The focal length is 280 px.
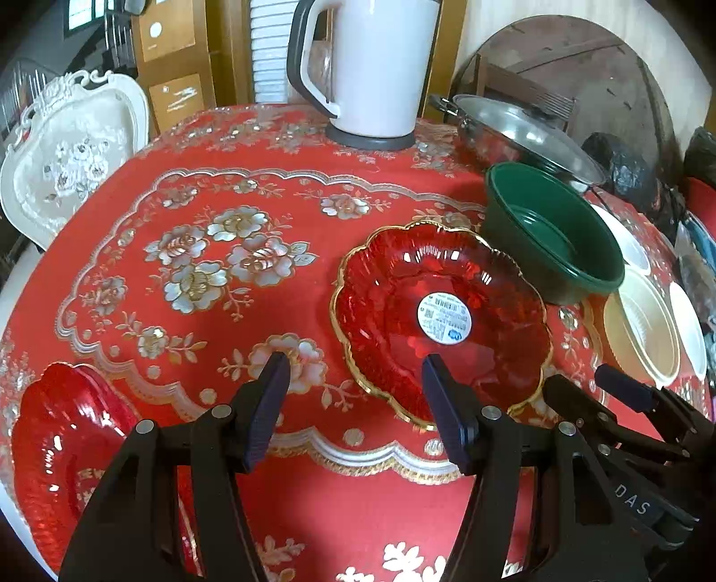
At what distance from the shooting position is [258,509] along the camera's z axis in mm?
118

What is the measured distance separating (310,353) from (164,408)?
0.368 feet

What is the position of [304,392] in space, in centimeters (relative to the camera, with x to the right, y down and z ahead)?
(-3.1, 6.1, 16.3)

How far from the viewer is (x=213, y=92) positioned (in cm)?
67.6

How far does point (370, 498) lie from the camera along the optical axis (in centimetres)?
12.8

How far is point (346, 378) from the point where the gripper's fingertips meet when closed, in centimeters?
4.4

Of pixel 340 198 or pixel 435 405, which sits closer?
pixel 435 405

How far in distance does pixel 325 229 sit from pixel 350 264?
0.238 feet

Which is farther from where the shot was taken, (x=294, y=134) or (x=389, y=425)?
(x=294, y=134)

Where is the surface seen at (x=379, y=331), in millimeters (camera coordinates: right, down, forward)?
(17, 25, 186)

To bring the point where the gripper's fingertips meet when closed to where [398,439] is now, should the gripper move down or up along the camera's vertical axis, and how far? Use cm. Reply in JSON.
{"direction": "down", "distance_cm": 5.3}

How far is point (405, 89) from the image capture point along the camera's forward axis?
285 millimetres

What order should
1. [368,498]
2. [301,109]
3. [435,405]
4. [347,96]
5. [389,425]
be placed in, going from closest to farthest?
[435,405]
[368,498]
[389,425]
[347,96]
[301,109]

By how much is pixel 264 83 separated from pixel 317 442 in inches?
42.48

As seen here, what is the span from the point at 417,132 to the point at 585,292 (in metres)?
0.364

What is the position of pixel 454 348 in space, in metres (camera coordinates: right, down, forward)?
(0.070, 0.039, 0.184)

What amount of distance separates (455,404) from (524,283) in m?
0.160

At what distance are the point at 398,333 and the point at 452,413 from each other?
0.111 m

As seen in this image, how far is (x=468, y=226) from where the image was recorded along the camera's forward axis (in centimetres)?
26.5

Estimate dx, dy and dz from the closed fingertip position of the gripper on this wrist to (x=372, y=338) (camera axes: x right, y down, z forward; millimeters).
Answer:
(12, -6, 44)

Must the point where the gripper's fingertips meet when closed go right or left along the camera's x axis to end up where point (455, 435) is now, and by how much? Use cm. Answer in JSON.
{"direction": "right", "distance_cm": 3.1}

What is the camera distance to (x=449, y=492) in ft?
0.427

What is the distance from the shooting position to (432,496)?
0.422 feet

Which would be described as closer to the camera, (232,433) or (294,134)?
(232,433)

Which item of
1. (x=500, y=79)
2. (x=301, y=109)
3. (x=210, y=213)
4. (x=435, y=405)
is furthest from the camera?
(x=500, y=79)

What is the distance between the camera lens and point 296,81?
0.255 m

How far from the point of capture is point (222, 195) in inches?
10.59
